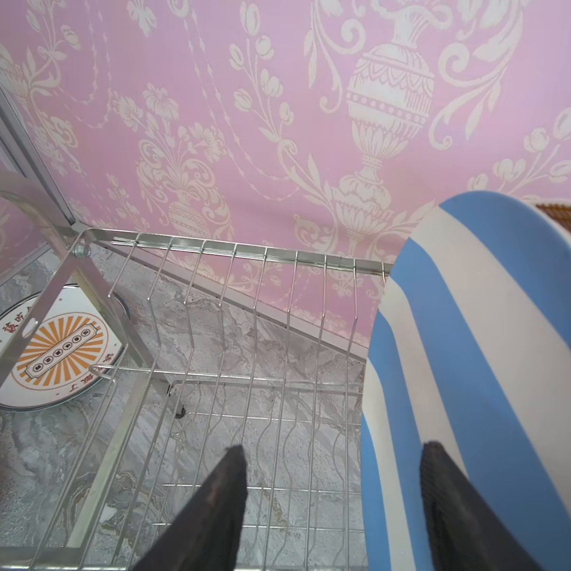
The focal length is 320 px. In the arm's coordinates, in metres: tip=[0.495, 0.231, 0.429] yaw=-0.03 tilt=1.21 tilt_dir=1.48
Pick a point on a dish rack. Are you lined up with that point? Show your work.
Dish rack: pixel (252, 413)
Spot straight below the gripper: (280, 562)
Error right in the image ~ -0.061 m
Error up in the image ~ 0.164 m
Image right, in the arm's axes = (cos(yaw), sin(yaw)) = (cos(-0.03), sin(-0.03)) = (1.000, -0.030)
Image up, in the arm's axes = (-sin(yaw), cos(yaw)) = (0.030, 1.000)
Move = error right * image right + error up * image up = -0.061 * (1.000, -0.030) + 0.164 * (0.030, 1.000) = (-0.056, 0.166) m
Target = tip + move = (0.495, 0.231) + (-0.056, 0.166) = (0.439, 0.397) m
Length of the move = sqrt((-0.056)**2 + 0.166**2) = 0.175 m
Lined up (within 0.02 m)? 0.175 >= 0.02, so no
